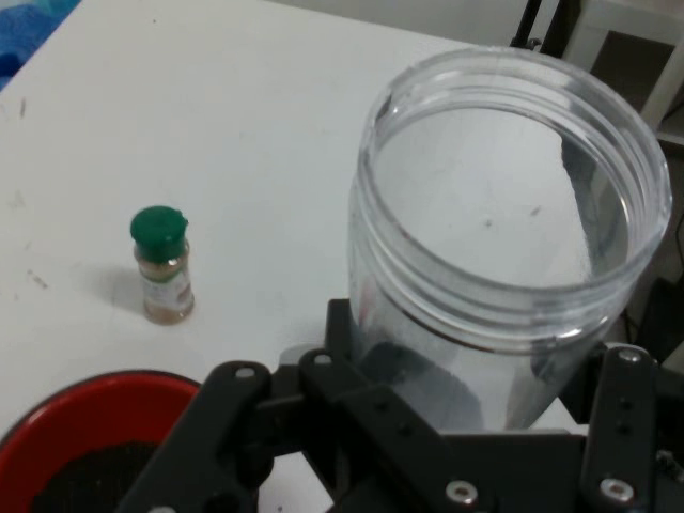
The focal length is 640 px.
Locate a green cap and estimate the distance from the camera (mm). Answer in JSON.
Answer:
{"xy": [159, 231], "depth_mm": 441}

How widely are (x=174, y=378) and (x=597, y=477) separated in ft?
1.162

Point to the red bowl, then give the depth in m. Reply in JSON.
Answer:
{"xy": [64, 402], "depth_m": 0.400}

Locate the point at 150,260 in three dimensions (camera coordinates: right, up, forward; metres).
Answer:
(-0.134, -0.003, 0.450)

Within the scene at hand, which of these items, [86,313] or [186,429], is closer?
[186,429]

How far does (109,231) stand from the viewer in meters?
0.564

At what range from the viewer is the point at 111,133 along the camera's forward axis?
2.109 feet

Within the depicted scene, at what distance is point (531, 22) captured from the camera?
2.944ft

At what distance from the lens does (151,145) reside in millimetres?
638

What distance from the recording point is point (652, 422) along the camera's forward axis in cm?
11.4

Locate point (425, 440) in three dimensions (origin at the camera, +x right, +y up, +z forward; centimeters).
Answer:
(1.3, -3.0, 10.5)

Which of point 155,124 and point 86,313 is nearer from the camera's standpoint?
point 86,313

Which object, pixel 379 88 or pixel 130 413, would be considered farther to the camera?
pixel 379 88

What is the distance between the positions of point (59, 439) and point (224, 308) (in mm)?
161

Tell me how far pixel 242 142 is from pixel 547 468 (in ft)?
1.910

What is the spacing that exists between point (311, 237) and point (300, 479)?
219 millimetres

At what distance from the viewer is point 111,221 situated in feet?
1.875

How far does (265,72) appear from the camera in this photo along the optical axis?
732mm

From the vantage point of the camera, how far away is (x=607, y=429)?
11.2 cm
